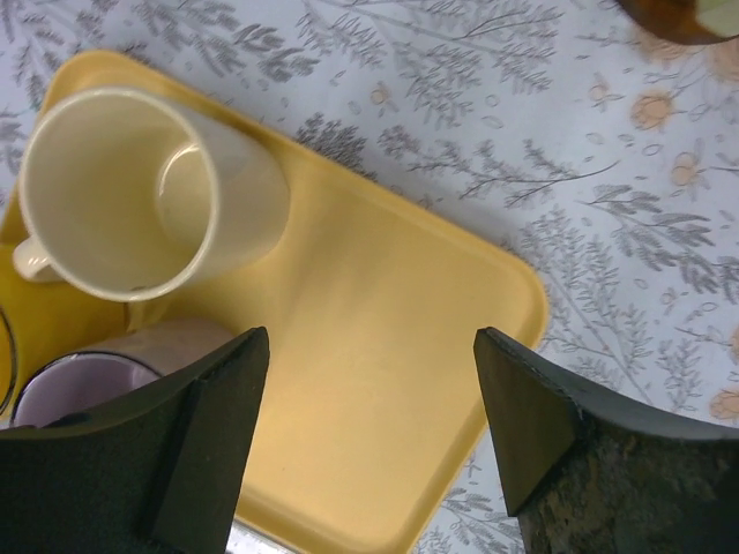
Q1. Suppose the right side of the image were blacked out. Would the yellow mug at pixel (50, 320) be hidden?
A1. no

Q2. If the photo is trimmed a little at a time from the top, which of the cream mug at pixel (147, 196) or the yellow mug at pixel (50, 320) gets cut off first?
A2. the cream mug

